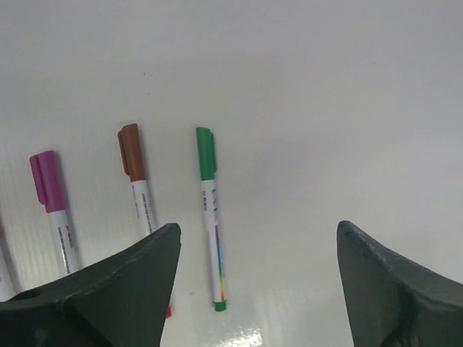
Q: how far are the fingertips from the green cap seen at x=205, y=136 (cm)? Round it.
13 centimeters

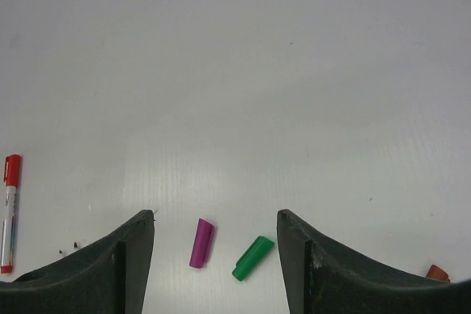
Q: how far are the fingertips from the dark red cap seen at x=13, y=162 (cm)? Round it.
34 centimeters

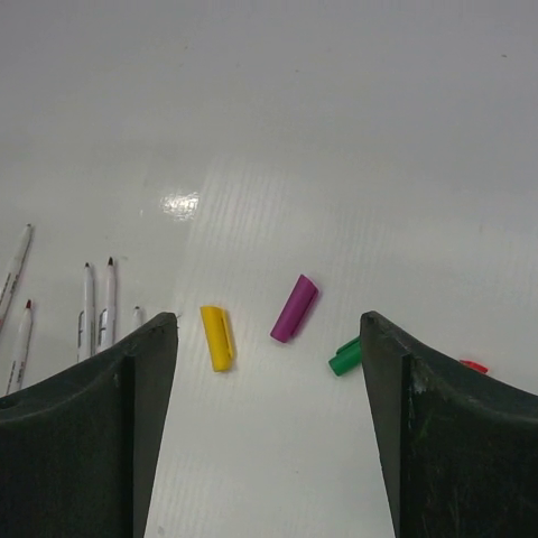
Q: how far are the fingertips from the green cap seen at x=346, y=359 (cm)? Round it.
11 centimeters

